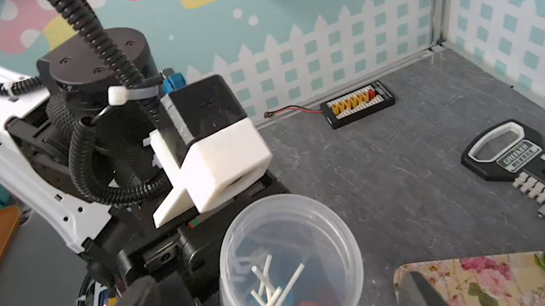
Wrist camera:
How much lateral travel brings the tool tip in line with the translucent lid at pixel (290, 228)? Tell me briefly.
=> About 0.6 cm right.
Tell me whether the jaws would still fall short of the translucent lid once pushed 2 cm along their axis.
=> yep
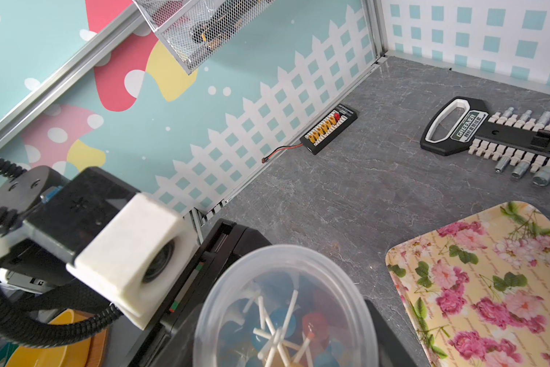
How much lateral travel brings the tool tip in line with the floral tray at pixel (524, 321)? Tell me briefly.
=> About 29.8 cm right.
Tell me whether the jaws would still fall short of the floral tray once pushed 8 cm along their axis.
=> yep
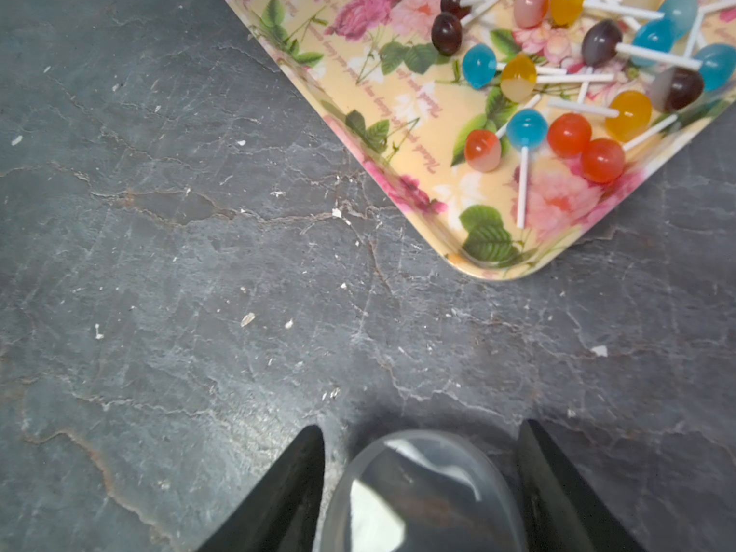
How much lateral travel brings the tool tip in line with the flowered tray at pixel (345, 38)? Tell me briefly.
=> About 3.9 cm left.
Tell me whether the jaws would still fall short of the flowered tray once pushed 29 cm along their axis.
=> nope
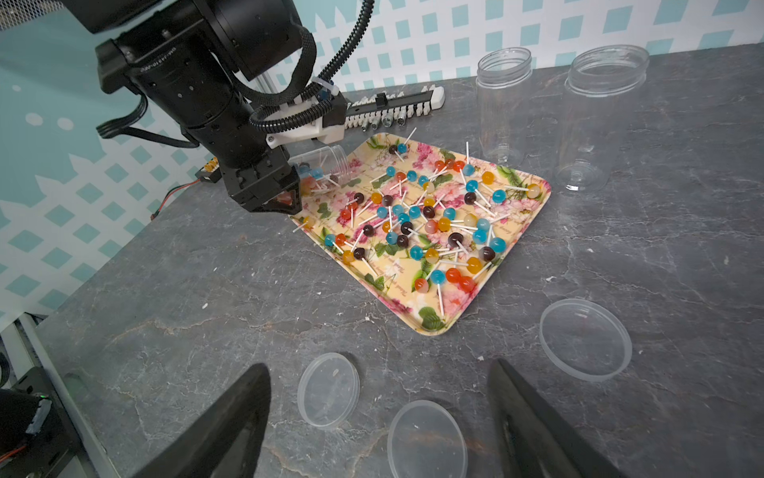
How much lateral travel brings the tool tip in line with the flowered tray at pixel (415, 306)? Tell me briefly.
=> About 3.7 cm right.
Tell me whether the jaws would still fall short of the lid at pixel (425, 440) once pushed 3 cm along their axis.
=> yep
